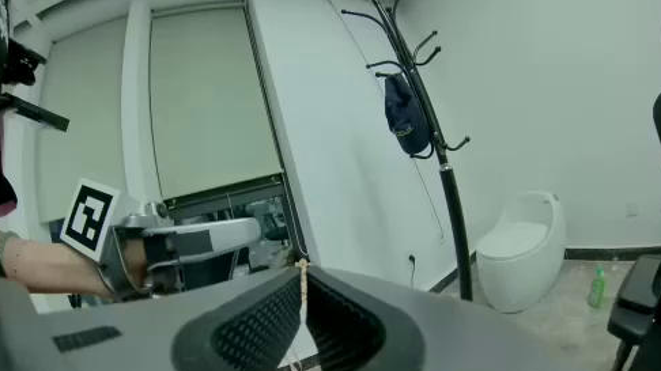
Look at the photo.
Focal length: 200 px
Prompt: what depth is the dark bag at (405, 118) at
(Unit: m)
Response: 0.652 m.

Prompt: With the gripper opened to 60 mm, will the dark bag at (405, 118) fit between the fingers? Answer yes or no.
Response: No.

